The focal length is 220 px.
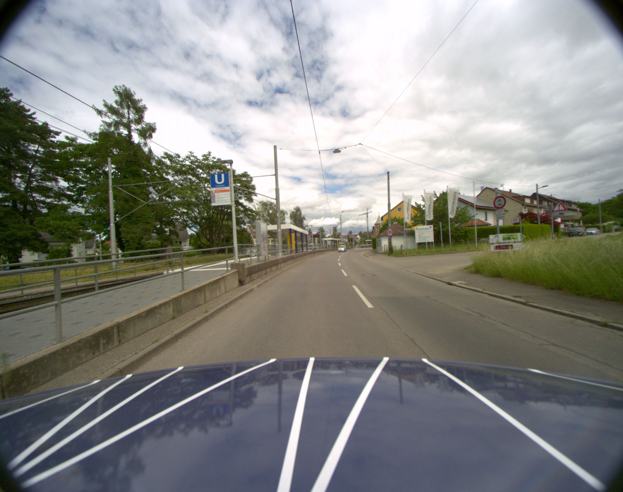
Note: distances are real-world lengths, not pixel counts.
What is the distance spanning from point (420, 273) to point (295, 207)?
6105 cm

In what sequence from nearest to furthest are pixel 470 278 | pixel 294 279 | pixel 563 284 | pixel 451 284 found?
pixel 563 284, pixel 451 284, pixel 470 278, pixel 294 279

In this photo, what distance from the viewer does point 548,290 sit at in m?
6.30

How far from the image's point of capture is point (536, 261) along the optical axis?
703 cm

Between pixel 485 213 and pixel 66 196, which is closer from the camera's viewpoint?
pixel 66 196

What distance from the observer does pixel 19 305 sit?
820 cm

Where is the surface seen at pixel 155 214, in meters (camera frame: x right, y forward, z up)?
(-18.25, 25.33, 3.94)

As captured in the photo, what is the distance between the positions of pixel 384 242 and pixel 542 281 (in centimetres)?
2562

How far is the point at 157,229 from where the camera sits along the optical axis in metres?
25.7

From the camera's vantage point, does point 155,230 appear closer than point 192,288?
No

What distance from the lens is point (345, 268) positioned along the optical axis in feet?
51.7

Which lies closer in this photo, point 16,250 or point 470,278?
point 470,278

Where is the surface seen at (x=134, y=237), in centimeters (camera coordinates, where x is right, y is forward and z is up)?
(-1679, 2067, 103)

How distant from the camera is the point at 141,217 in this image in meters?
22.1

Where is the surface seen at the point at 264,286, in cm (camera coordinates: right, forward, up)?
(-205, 922, -159)

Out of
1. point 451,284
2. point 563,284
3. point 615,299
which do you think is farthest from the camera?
point 451,284

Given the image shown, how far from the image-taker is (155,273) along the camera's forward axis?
699 inches

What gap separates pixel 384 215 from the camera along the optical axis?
55.7 meters

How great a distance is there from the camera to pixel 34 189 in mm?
22399

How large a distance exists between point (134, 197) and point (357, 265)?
2281cm

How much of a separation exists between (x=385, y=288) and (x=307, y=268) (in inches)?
358

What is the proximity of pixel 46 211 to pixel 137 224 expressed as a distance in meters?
12.2

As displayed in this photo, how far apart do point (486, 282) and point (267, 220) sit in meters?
50.2
